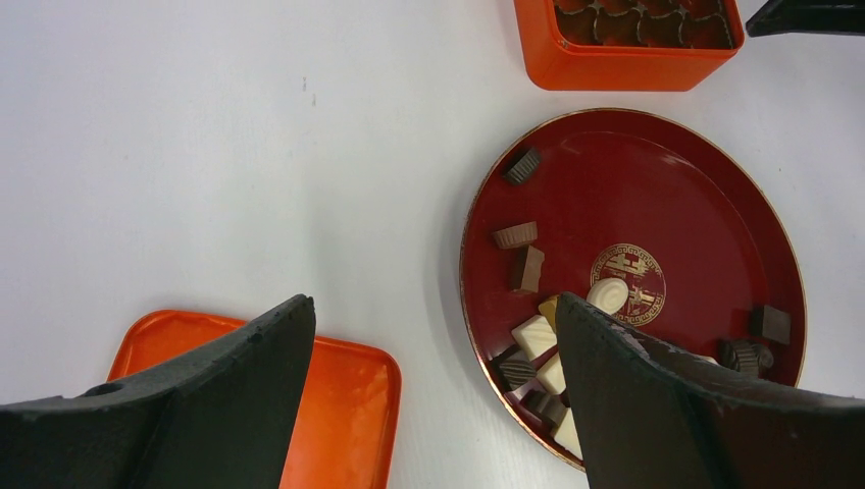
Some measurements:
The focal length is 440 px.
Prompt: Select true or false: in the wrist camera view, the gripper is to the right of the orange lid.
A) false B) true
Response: B

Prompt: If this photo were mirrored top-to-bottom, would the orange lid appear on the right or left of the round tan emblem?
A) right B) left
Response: B

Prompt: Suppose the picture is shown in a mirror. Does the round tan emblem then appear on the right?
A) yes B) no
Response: B

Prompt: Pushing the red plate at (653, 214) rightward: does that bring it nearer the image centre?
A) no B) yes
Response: A

